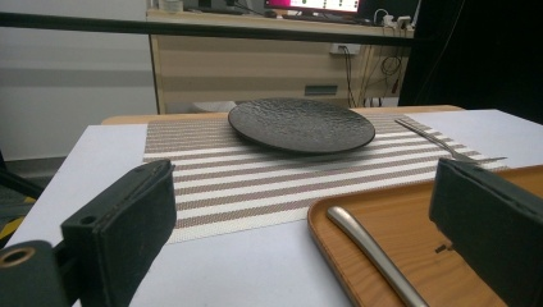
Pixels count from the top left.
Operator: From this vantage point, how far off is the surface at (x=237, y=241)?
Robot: about 21.3cm
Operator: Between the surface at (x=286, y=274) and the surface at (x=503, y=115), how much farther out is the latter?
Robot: about 39.6cm
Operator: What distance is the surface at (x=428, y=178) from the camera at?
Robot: about 32.0cm
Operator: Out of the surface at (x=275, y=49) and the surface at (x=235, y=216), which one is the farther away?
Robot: the surface at (x=275, y=49)
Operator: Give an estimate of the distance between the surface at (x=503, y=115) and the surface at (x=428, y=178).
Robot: about 42.3cm
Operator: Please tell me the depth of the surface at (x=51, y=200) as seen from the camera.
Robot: about 23.8cm
